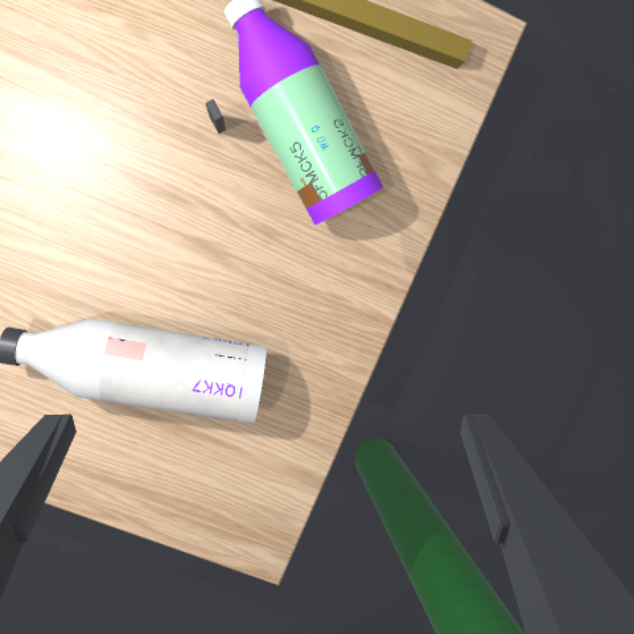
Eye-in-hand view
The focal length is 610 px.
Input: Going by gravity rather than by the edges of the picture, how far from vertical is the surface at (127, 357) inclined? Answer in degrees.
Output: 67
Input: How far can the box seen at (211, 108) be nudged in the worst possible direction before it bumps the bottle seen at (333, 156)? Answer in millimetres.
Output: 25
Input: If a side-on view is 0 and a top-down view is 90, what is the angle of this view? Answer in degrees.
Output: 80
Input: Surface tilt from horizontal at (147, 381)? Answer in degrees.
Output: 6
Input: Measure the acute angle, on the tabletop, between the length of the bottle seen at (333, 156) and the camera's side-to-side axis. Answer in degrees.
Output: 61
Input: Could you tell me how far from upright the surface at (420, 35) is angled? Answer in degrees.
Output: 89
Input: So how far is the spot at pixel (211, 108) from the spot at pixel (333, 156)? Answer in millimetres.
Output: 99
